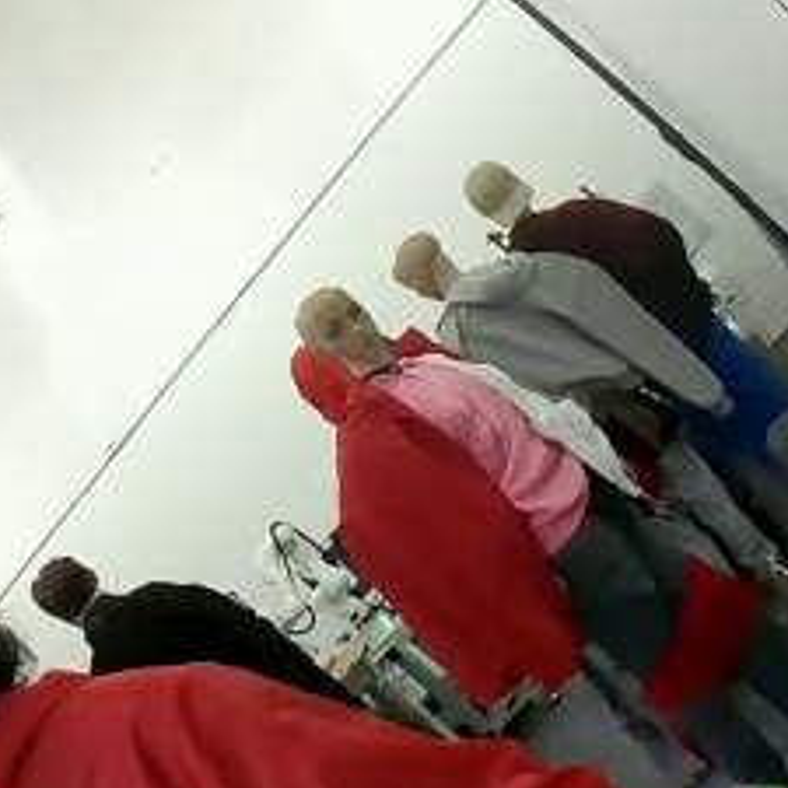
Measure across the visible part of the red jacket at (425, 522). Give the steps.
Physical span ≈ 32.0 cm
Endpoints: (365, 575), (484, 473)
Span in the image = √((484 − 365)² + (575 − 473)²) = 157 px
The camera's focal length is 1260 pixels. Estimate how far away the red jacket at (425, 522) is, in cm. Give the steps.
Distance from the camera = focal length × physical span / span in the image = 1260 × 32.0 / 157 = 256.8 cm
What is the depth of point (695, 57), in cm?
328.4
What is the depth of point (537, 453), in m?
2.416
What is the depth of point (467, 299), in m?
3.165
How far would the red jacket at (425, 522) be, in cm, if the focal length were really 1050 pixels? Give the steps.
Distance from the camera = focal length × physical span / span in the image = 1050 × 32.0 / 157 = 214.0 cm
